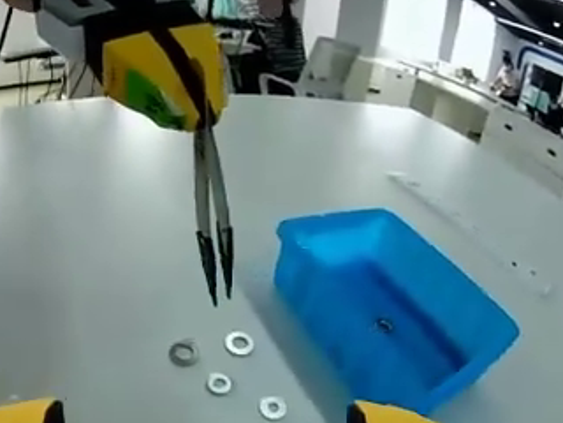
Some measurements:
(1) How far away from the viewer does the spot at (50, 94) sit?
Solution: Around 119.7 in.
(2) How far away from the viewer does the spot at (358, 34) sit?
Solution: Around 159.8 in.
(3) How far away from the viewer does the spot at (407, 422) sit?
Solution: Around 5.0 in.
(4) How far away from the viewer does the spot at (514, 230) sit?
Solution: Around 19.9 in.
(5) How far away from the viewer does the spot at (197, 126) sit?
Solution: Around 5.2 in.
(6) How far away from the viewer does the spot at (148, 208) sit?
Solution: Around 13.8 in.
